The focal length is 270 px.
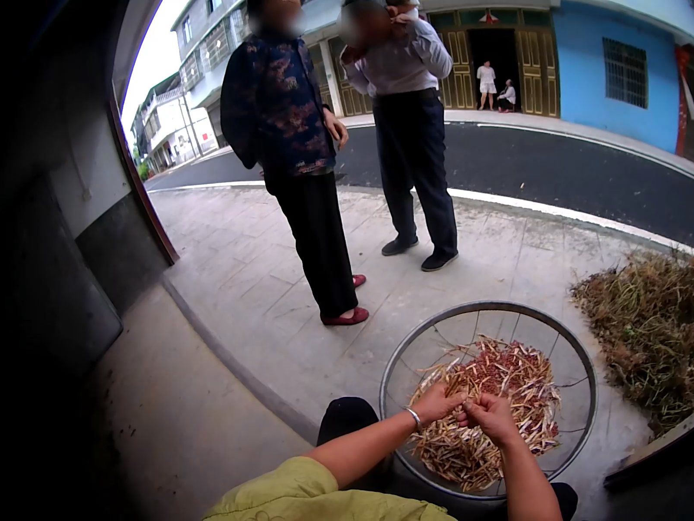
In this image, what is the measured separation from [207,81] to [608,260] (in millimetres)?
11458

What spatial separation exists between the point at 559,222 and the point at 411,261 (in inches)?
47.14

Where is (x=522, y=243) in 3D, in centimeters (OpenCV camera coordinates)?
(110.6, -11.6, 144.5)

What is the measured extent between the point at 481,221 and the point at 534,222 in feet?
1.373

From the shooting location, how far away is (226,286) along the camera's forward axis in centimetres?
181.6

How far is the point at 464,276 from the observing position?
135.3cm

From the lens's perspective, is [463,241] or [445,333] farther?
[463,241]

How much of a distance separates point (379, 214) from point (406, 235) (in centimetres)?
58.6

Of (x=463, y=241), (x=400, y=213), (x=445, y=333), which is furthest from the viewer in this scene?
(x=463, y=241)

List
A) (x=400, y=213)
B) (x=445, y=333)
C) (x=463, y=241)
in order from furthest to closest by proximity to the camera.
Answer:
1. (x=463, y=241)
2. (x=400, y=213)
3. (x=445, y=333)

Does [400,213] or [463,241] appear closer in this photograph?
[400,213]

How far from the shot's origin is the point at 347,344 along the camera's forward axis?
119.4 cm

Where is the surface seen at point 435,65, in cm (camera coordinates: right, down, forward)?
(30.1, -74.0, 77.6)

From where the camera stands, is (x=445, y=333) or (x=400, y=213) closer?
(x=445, y=333)

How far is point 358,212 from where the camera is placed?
2.250 m

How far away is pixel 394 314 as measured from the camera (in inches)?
50.17

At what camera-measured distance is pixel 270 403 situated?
1.059 meters

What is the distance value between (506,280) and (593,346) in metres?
0.602

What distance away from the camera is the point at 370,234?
6.235 feet

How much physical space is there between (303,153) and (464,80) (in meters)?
8.357

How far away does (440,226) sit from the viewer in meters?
1.318

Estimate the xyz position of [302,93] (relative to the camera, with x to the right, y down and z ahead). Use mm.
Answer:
(-161, -532, 739)

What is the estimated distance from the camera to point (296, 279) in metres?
1.731
